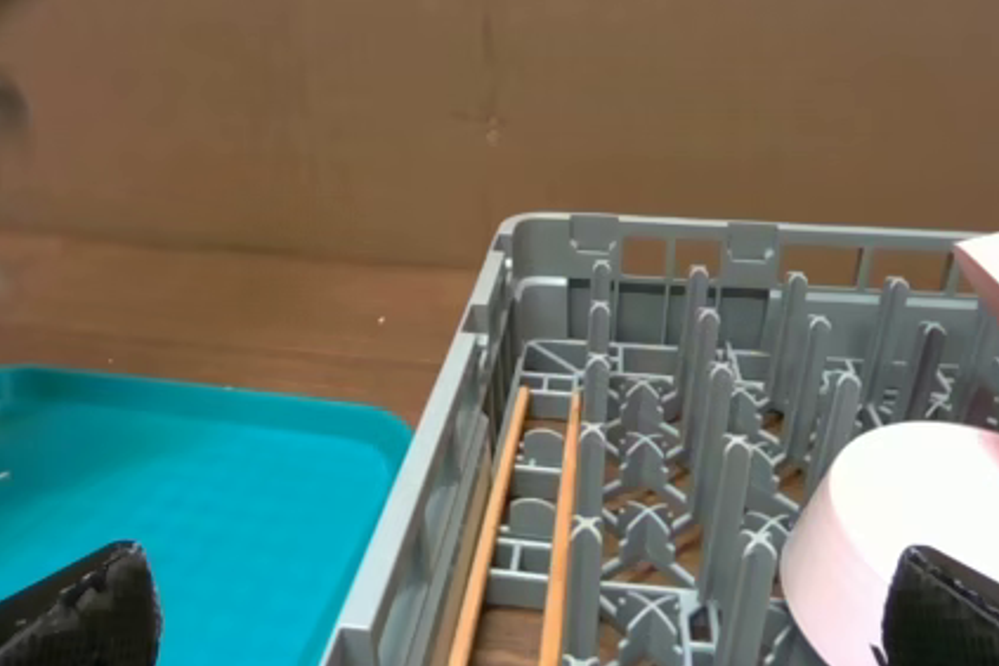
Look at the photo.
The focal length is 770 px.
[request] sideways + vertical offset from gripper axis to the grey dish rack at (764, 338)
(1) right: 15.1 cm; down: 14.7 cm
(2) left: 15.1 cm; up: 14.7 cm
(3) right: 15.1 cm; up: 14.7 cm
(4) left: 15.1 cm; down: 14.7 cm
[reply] (1)
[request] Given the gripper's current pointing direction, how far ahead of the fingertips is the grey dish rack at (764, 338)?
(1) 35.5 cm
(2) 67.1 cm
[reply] (1)
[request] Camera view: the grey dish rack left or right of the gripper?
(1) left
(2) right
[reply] (2)
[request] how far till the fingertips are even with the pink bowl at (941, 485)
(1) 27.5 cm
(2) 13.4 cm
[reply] (2)
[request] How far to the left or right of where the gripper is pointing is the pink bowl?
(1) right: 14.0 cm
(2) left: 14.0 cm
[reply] (1)
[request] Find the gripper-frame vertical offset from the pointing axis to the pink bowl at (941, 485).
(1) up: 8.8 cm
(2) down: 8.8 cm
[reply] (2)
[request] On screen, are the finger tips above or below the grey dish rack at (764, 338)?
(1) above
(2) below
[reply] (2)
